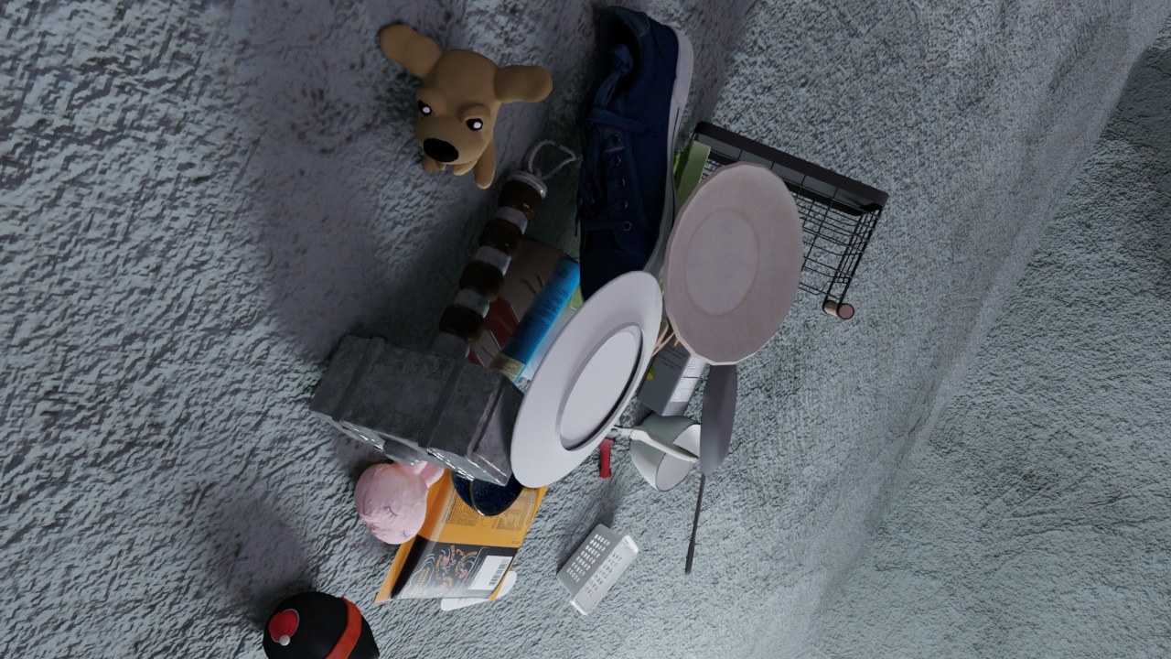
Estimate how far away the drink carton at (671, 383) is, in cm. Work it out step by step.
Endpoints: (683, 346), (650, 410)
Real size ≈ 9.9 cm
Size in pixels = √((683 - 650)² + (410 - 346)²) = 72 px
Focal length ≈ 840 px
Depth = focal length · real size / size in pixels = 840 · 9.9 / 72 = 115.5 cm
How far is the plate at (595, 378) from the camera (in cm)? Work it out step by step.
Endpoints: (651, 275), (521, 485)
Real size ≈ 21.0 cm
Size in pixels = √((651 - 521)² + (485 - 275)²) = 247 px
Depth = focal length · real size / size in pixels = 840 · 21.0 / 247 = 71.4 cm
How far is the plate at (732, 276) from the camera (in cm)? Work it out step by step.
Endpoints: (754, 163), (711, 365)
Real size ≈ 19.3 cm
Size in pixels = √((754 - 711)² + (365 - 163)²) = 207 px
Depth = focal length · real size / size in pixels = 840 · 19.3 / 207 = 78.3 cm
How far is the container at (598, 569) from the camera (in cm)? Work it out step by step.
Endpoints: (629, 535), (572, 606)
Real size ≈ 13.5 cm
Size in pixels = √((629 - 572)² + (606 - 535)²) = 91 px
Depth = focal length · real size / size in pixels = 840 · 13.5 / 91 = 124.6 cm
